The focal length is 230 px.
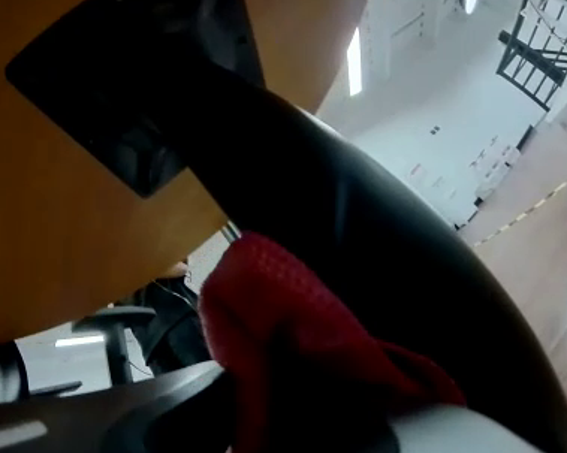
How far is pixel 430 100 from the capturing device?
10.782 feet

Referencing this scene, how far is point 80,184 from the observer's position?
0.668 feet

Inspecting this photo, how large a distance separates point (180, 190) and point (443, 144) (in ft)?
13.304

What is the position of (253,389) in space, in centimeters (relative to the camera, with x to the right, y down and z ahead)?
(-1.2, 7.1, 8.3)

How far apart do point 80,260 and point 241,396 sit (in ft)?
1.146

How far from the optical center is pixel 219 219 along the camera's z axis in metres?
0.441

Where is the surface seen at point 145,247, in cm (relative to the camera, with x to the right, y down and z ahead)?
(-24.2, 3.3, 35.2)

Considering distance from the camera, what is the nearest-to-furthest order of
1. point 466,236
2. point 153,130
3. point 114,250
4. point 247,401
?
point 247,401 → point 153,130 → point 114,250 → point 466,236

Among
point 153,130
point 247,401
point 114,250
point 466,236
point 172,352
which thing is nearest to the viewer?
point 247,401

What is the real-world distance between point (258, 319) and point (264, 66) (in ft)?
1.012

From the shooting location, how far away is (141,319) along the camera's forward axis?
1.640 feet

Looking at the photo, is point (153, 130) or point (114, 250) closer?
point (153, 130)

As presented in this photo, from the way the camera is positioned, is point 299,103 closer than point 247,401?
No

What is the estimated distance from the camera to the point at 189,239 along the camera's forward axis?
42.3cm

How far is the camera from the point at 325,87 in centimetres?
36.9

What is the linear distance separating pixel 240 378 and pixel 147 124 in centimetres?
26.3

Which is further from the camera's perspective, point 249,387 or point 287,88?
point 287,88

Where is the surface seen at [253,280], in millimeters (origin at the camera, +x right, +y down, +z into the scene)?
(-13, 23, 93)

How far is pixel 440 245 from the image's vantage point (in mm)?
89

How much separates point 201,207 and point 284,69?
0.257 meters

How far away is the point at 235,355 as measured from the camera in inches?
3.45

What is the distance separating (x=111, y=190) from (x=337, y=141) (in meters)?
0.276

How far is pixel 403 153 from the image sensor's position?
3.426 metres
